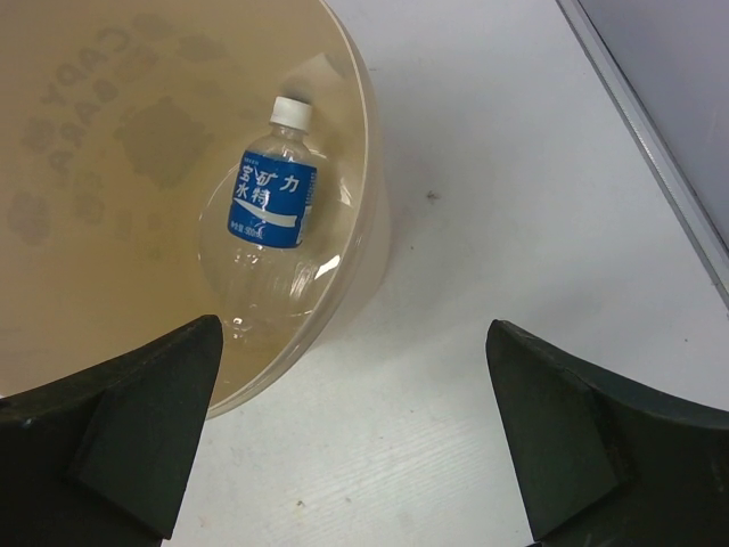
### what sideways move puts the gripper in line with the blue label at (x=271, y=217)?
6.7 cm to the left

### How far is the blue label at (x=271, y=217) from where the picture was taken?
34.5 cm

